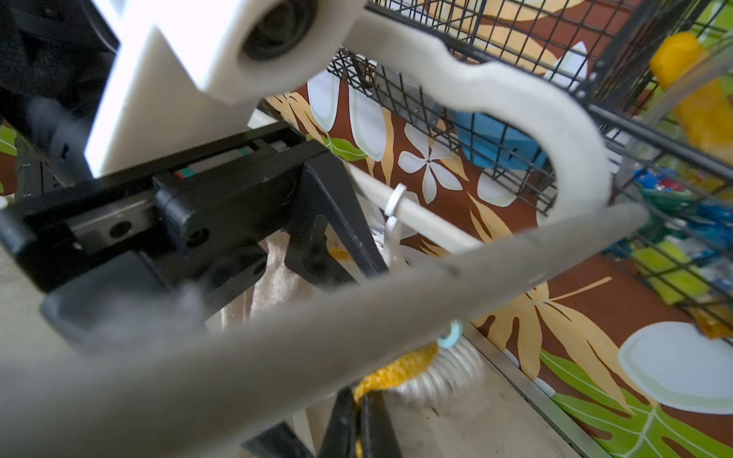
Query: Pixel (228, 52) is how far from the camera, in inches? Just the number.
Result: 1.9
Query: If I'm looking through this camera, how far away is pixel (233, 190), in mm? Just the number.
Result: 93
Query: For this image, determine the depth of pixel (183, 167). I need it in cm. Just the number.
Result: 9.2
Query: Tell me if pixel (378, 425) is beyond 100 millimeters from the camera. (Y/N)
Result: N.
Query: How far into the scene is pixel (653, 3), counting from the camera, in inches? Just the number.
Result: 2.7
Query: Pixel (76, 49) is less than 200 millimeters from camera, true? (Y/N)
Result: Y.
